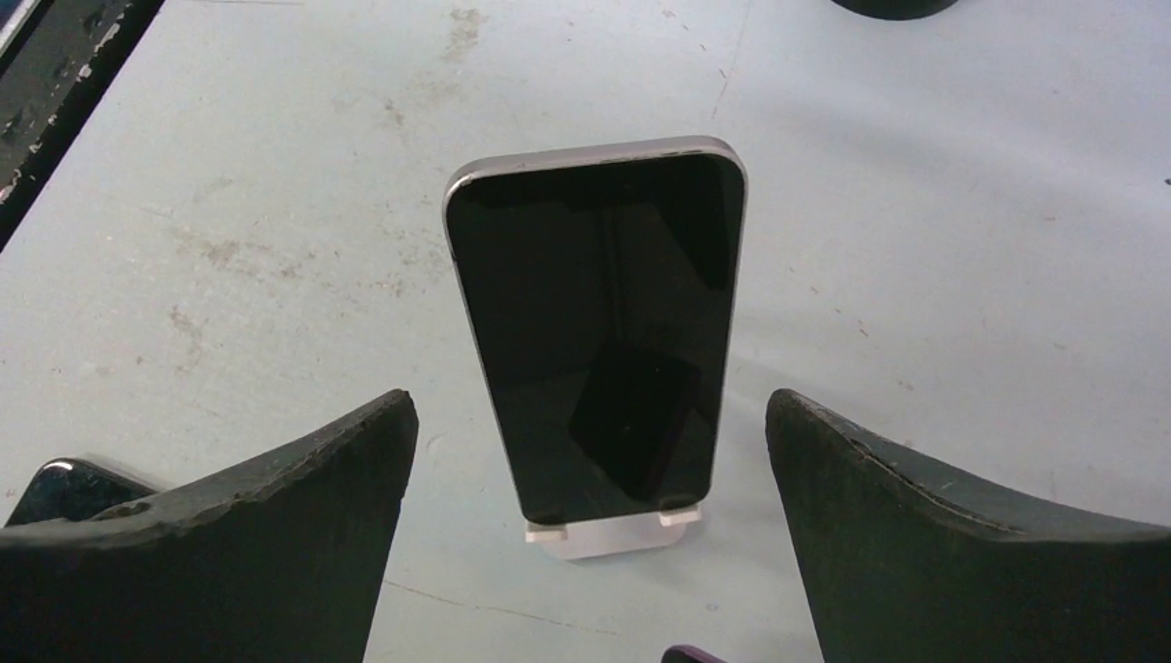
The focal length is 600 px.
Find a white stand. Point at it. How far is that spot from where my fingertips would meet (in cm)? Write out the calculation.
Where the fingertips would meet: pixel (587, 404), depth ≈ 14.9 cm
White stand: pixel (644, 531), depth ≈ 26.4 cm
Forward = object depth − fingertip depth = 26.4 − 14.9 = 11.5 cm
Right of the fingertips ≈ 2.5 cm
Down from the fingertips ≈ 7.1 cm
Total distance = √(forward² + right² + down²) = √(11.5² + 2.5² + 7.1²) = 13.7 cm
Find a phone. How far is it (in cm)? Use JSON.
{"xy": [595, 228], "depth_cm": 13.9}
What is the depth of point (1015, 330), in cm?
29.4
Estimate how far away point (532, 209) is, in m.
0.134
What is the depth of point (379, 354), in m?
0.288
